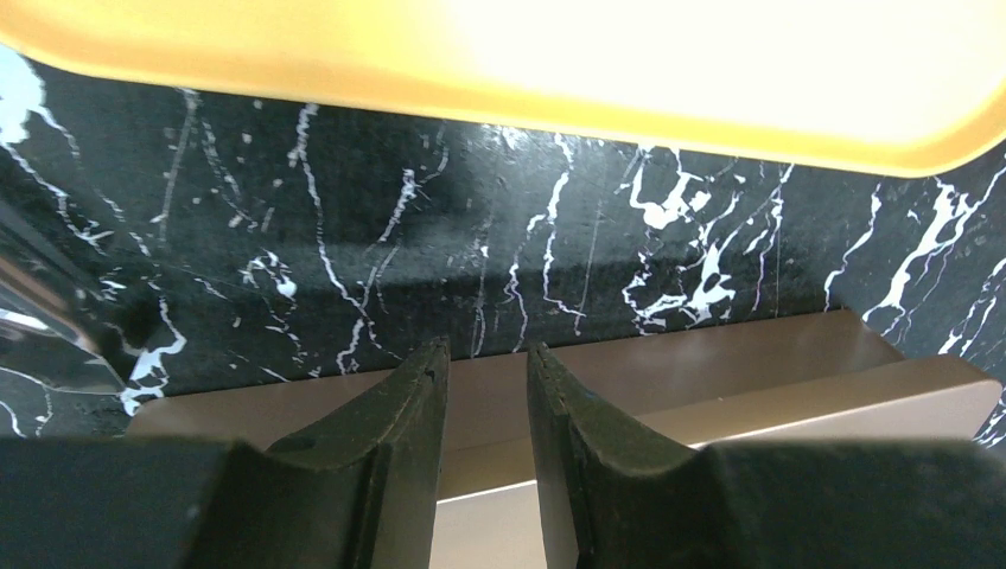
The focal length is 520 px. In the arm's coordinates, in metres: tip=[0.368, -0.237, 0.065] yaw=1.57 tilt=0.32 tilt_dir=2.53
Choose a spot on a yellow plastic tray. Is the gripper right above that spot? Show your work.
Yellow plastic tray: at (853, 83)
Spot straight below the gripper: (464, 269)
Offset right in the picture ≈ 0.126 m
Offset up in the picture ≈ 0.061 m
Picture right, in the arm's axes = (cos(yaw), sin(yaw)) = (cos(1.57), sin(1.57)) = (0.001, 1.000)
Picture up, in the arm's axes = (-sin(yaw), cos(yaw)) = (-1.000, 0.001)
Move = offset right × picture right + offset up × picture up = 0.126 × (0.001, 1.000) + 0.061 × (-1.000, 0.001) = (-0.061, 0.126) m
Target = tip + move = (0.368, -0.237) + (-0.061, 0.126) = (0.307, -0.111) m
Distance to move = √((-0.061)² + 0.126²) = 0.140 m
Lined up (within 0.02 m)? 0.140 ≥ 0.02, so no
